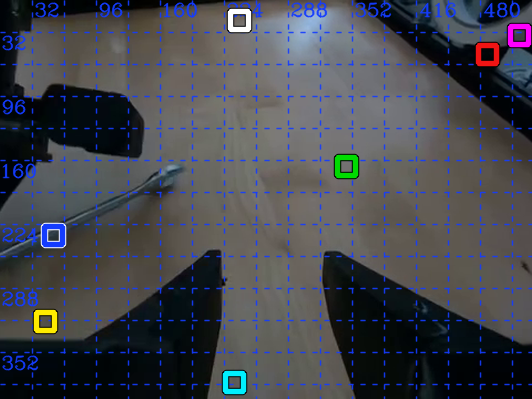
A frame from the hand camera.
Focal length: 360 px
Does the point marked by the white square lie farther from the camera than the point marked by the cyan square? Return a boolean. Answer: true
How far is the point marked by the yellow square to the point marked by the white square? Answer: around 37.9 cm
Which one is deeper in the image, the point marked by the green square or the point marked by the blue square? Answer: the point marked by the green square
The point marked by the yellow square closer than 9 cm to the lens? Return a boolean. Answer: false
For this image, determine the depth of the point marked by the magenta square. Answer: around 23.2 cm
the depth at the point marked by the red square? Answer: around 33.7 cm
